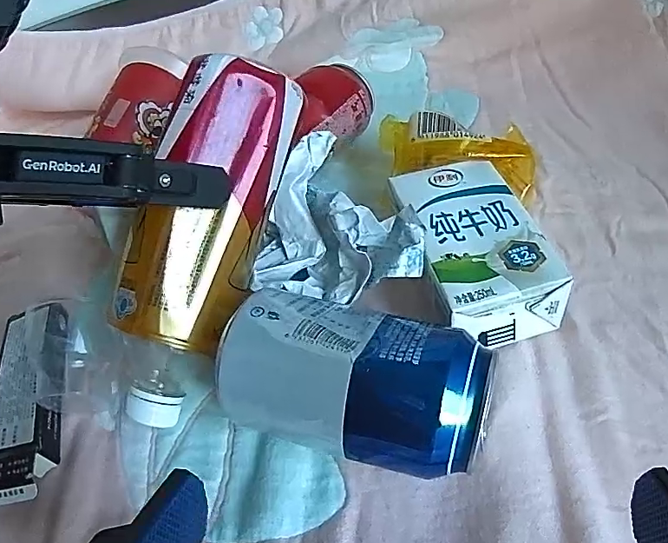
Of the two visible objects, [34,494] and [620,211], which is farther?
[620,211]

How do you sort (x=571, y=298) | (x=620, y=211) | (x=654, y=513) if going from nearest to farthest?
(x=654, y=513) → (x=571, y=298) → (x=620, y=211)

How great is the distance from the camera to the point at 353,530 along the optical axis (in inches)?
8.25

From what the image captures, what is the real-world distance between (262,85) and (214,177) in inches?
2.30

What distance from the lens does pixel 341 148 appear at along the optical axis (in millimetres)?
373

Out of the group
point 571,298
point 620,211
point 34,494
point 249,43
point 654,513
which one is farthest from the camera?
point 249,43

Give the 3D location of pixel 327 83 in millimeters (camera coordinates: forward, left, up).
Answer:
(361, 7, 132)

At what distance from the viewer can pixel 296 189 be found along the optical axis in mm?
292

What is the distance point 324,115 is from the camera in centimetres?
34.9

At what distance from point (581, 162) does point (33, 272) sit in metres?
0.421

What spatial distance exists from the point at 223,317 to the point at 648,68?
39.3 centimetres

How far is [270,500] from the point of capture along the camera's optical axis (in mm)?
224

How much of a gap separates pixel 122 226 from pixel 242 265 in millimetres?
78

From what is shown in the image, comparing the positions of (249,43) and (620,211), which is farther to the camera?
(249,43)

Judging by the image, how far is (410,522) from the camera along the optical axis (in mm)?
208

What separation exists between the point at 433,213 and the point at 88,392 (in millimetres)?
221

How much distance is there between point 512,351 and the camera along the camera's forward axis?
0.259 meters

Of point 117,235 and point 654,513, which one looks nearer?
point 654,513

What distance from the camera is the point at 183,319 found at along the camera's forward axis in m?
0.243

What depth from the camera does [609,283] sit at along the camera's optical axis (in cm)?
27.9

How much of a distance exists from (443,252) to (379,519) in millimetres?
129

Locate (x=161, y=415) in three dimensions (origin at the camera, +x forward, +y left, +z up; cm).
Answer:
(25.5, 8.9, -7.0)

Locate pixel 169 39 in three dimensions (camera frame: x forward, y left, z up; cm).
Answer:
(48.0, 16.9, 23.0)
